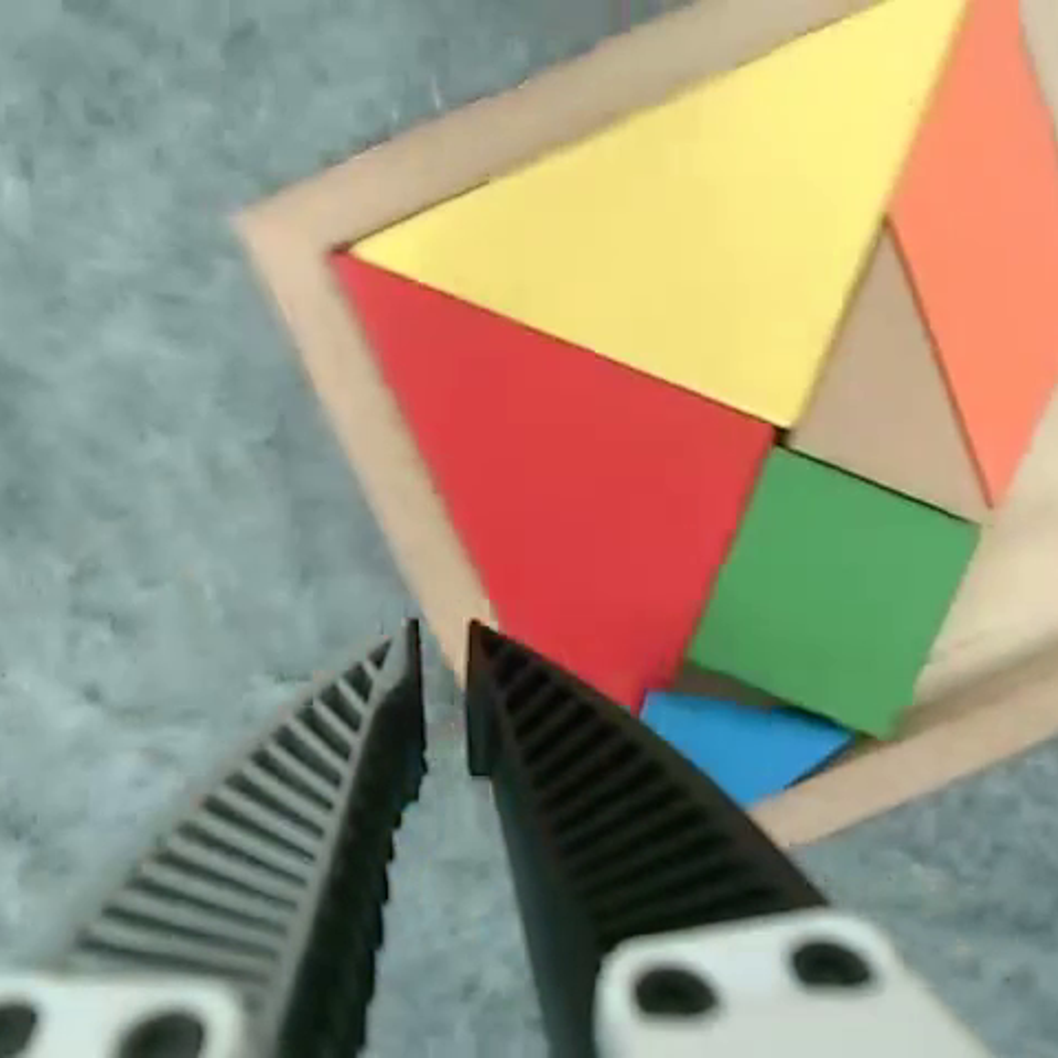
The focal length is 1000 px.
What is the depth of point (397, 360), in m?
0.14
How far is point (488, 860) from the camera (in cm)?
16.0
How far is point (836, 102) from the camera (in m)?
0.13
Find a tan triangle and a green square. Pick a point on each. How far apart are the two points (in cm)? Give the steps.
Tan triangle: at (889, 389), depth ≈ 14.3 cm
Green square: at (836, 580), depth ≈ 14.6 cm
Difference across the image ≈ 2.8 cm
Depth difference = 14.6 − 14.3 = 0.3 cm
Total distance = √(difference across the image² + depth difference²) = √(2.8² + 0.3²) = 2.8 cm
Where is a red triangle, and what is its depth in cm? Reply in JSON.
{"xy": [569, 486], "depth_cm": 14.3}
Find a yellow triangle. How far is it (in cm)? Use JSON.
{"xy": [702, 219], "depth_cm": 13.7}
